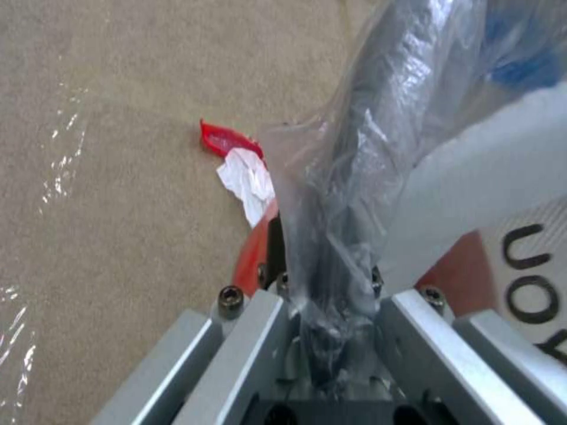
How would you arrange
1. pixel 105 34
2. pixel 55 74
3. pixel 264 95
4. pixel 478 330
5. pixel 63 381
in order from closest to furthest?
pixel 478 330 → pixel 63 381 → pixel 55 74 → pixel 105 34 → pixel 264 95

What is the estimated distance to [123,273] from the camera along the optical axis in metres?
0.363

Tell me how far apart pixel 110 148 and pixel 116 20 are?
0.201 m

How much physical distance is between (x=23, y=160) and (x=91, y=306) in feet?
0.534

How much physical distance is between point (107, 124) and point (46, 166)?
0.294 ft

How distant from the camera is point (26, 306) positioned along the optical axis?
308 millimetres

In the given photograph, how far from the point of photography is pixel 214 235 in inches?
17.39

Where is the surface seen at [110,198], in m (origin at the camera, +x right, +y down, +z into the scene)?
(-0.230, -0.012, 0.388)

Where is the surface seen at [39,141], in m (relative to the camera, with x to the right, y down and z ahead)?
(-0.312, -0.066, 0.371)

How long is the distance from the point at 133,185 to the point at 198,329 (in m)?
0.383

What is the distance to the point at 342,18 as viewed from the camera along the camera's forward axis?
0.918m

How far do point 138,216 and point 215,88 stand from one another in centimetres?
24.8

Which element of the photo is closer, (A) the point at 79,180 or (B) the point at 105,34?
(A) the point at 79,180

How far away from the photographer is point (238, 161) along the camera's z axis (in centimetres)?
49.7

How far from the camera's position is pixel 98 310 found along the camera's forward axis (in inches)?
13.27

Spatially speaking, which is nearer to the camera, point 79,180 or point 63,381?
point 63,381

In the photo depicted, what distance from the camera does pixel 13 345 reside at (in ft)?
0.961

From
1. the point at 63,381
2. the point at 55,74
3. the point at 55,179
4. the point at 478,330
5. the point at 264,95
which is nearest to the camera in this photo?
the point at 478,330

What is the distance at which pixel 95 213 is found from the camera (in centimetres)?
37.3

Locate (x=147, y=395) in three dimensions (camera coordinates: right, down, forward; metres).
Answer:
(-0.029, 0.030, 0.062)

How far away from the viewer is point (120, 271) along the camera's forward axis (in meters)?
0.363

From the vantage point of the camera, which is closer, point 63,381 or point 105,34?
point 63,381

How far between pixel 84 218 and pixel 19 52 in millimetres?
207
